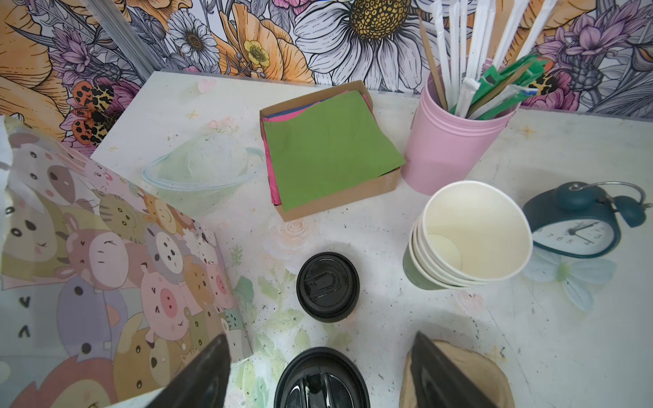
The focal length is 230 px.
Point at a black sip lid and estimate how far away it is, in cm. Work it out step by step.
Location: (327, 278)
Endpoints: (296, 287), (359, 287)
Span in pixels = 359 - 296 = 63 px
Actual span ≈ 8.4 cm
Depth = focal length · actual span / span in pixels = 230 · 8.4 / 63 = 30.7 cm
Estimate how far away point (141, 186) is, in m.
0.481
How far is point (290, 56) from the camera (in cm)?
52.2
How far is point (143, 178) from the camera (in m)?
0.490
